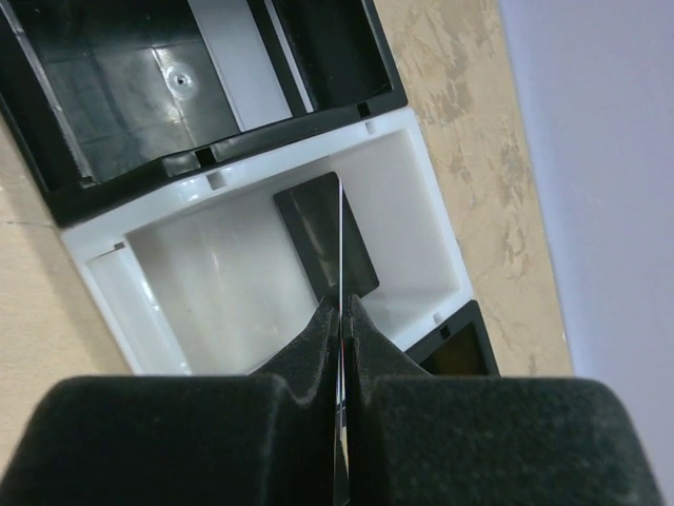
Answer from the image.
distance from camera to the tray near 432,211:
24.0 centimetres.
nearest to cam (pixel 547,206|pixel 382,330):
Pixel 382,330.
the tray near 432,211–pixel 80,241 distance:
17.7 centimetres.
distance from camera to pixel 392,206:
26.1 centimetres.
